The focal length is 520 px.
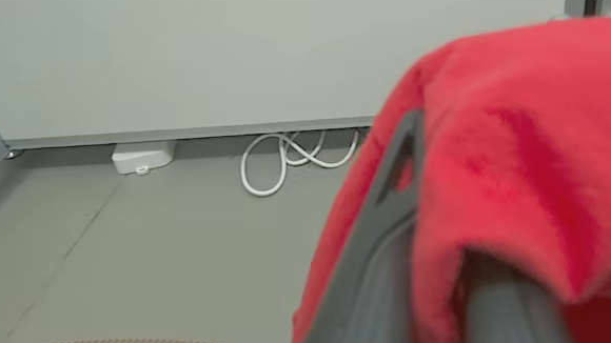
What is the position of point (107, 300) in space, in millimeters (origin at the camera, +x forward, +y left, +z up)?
(794, 254, -167)

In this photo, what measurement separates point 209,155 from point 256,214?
0.19 metres

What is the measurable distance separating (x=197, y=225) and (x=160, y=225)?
0.197ft

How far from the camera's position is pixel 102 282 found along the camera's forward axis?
0.82m

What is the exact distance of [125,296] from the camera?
2.596 ft

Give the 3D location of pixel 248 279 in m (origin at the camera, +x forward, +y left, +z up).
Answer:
(0.761, 0.072, -0.143)

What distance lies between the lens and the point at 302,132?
0.98m

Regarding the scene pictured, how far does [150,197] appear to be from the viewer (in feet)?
3.08

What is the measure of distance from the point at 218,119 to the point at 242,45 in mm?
153

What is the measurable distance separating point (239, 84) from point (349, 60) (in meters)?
0.18

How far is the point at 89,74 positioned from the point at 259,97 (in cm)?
26.0

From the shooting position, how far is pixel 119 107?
0.92 m

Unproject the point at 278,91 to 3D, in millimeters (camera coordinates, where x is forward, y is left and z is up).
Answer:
(841, 42, 128)

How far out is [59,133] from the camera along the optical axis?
983 mm

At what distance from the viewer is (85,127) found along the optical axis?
37.93 inches

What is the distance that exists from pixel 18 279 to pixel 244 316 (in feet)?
1.17

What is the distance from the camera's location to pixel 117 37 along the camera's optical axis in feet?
2.71

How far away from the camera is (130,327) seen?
2.460 feet
